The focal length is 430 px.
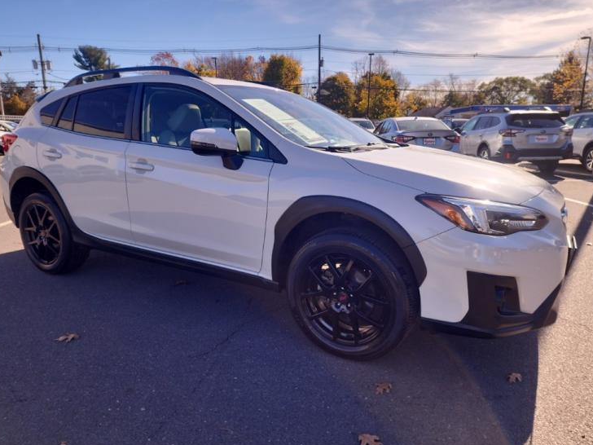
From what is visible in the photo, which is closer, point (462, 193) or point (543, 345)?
point (462, 193)

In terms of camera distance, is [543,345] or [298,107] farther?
[298,107]

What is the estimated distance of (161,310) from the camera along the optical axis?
3.51m

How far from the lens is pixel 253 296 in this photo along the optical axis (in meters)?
3.79

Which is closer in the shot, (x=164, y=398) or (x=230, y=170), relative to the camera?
(x=164, y=398)

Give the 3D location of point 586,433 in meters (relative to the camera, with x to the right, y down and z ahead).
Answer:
(1.43, 1.04, 2.15)

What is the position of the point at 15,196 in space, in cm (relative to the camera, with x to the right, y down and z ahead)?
(-279, -26, 425)

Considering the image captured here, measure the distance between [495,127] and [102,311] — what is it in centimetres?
1077

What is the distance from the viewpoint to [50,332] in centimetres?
312

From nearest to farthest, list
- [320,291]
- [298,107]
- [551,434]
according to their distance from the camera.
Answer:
[551,434]
[320,291]
[298,107]

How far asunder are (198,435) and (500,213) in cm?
193

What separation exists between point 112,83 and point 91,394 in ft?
8.31

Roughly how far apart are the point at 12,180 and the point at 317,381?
3.56 metres

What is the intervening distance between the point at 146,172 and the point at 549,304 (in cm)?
280

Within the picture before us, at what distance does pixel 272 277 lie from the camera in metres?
2.92

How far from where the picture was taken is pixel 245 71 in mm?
68385

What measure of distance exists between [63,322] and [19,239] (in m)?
2.85

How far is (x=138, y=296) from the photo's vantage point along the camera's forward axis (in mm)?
3773

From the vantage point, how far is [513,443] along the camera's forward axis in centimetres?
210

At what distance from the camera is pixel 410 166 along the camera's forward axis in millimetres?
2681

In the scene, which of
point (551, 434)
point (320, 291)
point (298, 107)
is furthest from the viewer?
point (298, 107)

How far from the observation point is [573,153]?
40.3ft

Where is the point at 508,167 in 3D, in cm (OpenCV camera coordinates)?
(160, -41, 327)
